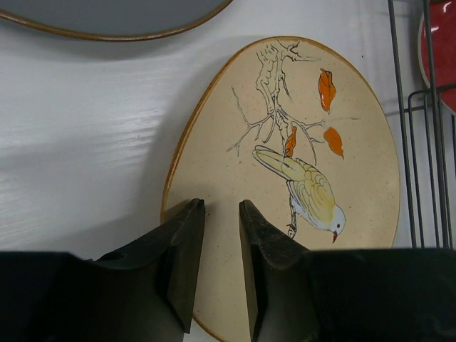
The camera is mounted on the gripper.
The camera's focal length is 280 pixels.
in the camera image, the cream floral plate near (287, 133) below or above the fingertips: Above
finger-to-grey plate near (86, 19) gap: 106 mm
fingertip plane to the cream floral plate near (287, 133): 56 mm
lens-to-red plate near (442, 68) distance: 265 mm
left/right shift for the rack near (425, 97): 210 mm right
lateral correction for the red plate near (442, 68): Right
